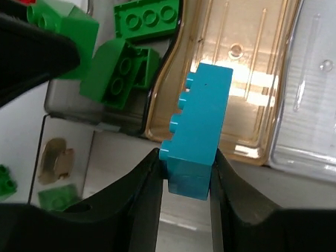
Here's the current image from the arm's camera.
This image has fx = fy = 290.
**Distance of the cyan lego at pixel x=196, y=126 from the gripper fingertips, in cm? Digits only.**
2.7

